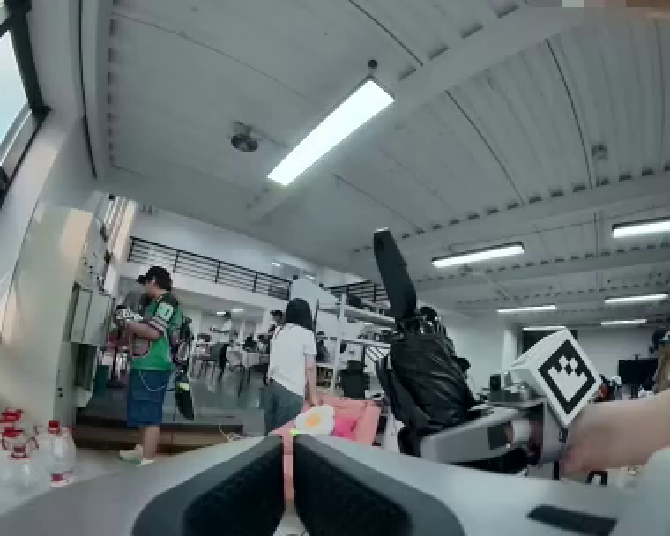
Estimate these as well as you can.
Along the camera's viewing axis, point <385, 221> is 322 cm out.
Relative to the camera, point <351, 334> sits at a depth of 380 cm.
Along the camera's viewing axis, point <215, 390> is 348 cm out.
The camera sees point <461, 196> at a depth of 264 cm.
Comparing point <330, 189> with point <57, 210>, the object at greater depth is point <330, 189>.
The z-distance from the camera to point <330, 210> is 311 cm.
